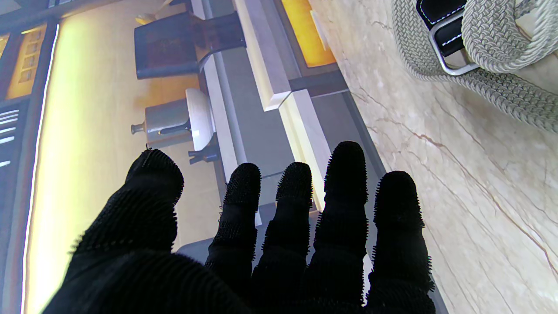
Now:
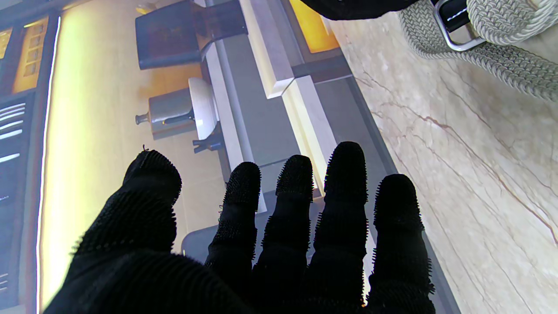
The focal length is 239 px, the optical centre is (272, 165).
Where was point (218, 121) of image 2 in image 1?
[214, 132]
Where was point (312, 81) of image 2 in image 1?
[309, 95]
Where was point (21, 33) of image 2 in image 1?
[18, 39]
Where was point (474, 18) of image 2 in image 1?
[468, 45]
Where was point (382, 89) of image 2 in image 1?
[377, 105]
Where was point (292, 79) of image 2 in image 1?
[289, 92]
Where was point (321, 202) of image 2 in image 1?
[317, 216]
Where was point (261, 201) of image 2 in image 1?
[256, 214]
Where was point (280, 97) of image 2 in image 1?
[276, 110]
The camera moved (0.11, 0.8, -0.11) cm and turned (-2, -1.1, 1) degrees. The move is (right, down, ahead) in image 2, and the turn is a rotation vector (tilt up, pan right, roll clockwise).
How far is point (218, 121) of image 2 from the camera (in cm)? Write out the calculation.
In image 1: (214, 132)
Lens distortion: small
With the camera's turn undone = (214, 132) rotated by (2, 1.1, -1) degrees = (218, 125)
Parallax in y = 125 - 121 = 4 px, too small to triangulate
Estimated depth ≈ 46.8 cm
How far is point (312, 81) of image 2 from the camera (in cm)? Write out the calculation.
In image 1: (309, 95)
Lens distortion: small
With the camera's turn undone = (309, 95) rotated by (2, 1.1, -1) degrees = (313, 85)
Parallax in y = 85 - 81 = 4 px, too small to triangulate
Estimated depth ≈ 48.8 cm
